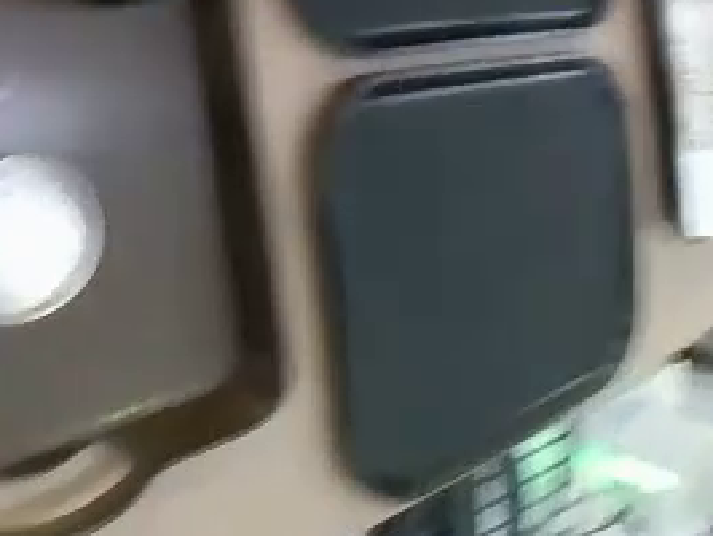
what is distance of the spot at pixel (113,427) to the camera 18 in
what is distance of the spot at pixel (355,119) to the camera 22 in
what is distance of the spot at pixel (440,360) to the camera 25 in
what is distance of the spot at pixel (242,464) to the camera 20 in
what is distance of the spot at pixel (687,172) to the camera 32 in
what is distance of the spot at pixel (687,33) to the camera 31 in
